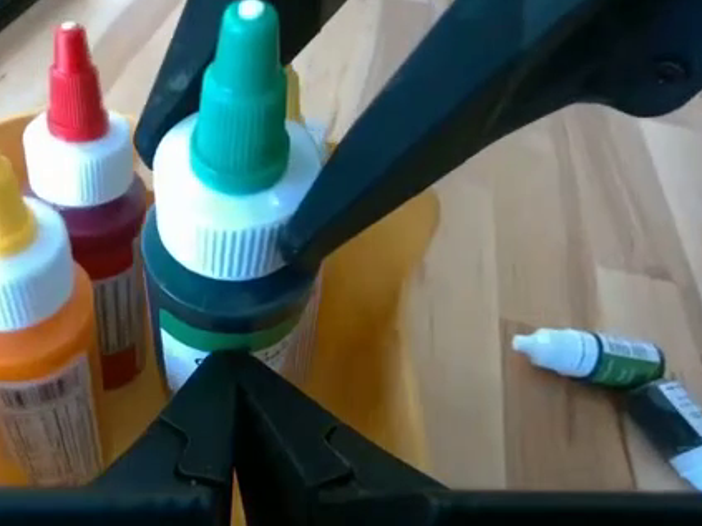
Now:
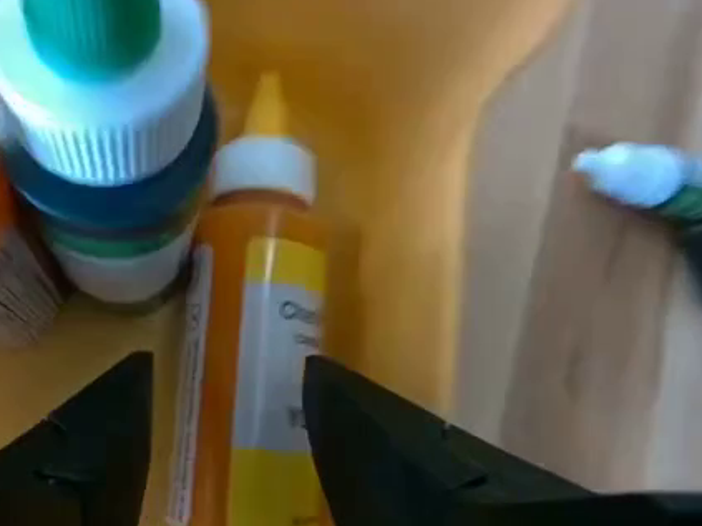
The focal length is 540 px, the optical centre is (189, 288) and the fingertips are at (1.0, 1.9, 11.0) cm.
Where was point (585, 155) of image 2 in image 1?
[517, 338]
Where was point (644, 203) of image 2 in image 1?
[577, 372]
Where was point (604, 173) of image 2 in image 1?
[537, 350]
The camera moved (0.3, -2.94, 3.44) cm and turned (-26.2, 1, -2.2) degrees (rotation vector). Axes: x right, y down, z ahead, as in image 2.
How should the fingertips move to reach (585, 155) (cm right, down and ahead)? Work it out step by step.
Same point in image 1: (517, 338)
Lens distortion: small
Without the rotation = (517, 338) rotated by (26.2, -1, 2.2) degrees = (526, 96)
Disparity in x = 526 - 585 = -59 px
Pixels from centre = 526 - 189 = 337 px
Depth = (focal length · move right - pixels from centre · move ahead) / disparity = (540 · 0.3 - 337 · 3.44) / (-59) = (162 - 1159.28) / (-59) = -997.28 / (-59) = 16.9 cm
Right of the camera ≈ 12.6 cm
Down from the camera ≈ -4.2 cm
Offset = (right, down, depth) - fingertips = (12.6, -4.2, 16.9) - (1.0, 1.9, 11.0) = (11.6, -6.1, 5.9) cm
Between the fingers? no
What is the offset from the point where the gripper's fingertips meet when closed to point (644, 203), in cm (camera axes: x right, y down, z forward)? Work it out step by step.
Same point in image 1: (577, 372)
Lens distortion: small
Without the rotation = (577, 372) rotated by (26.2, -1, 2.2) degrees = (575, 135)
Disparity in x = 575 - 644 = -69 px
Pixels from centre = 575 - 189 = 386 px
Depth = (focal length · move right - pixels from centre · move ahead) / disparity = (540 · 0.3 - 386 · 3.44) / (-69) = (162 - 1327.84) / (-69) = -1165.84 / (-69) = 16.9 cm
Right of the camera ≈ 14.5 cm
Down from the camera ≈ -2.7 cm
Offset = (right, down, depth) - fingertips = (14.5, -2.7, 16.9) - (1.0, 1.9, 11.0) = (13.5, -4.6, 5.9) cm
Between the fingers? no
